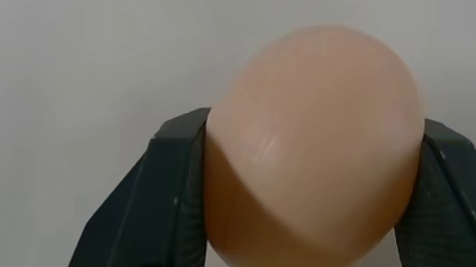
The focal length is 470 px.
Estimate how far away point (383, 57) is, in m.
0.085
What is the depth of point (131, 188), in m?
0.068
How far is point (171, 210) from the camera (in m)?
0.063
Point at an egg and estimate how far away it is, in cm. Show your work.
Position in the image: (311, 153)
Endpoints: (205, 155), (419, 155)
Size in the image = 419 - 205 = 214 px
Real size: about 3.6 cm
Distance = focal length * real size / size in the image = 470 * 3.6 / 214 = 7.9 cm
